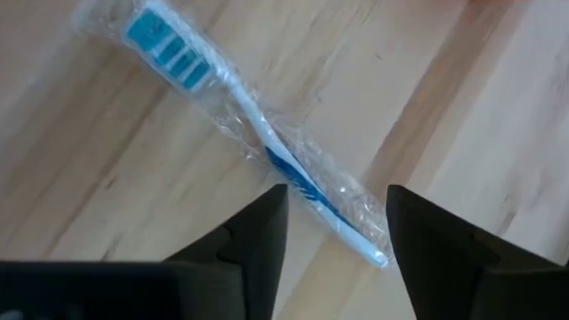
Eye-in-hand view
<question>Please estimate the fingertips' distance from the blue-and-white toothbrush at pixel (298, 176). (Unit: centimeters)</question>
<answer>3.9 cm.</answer>
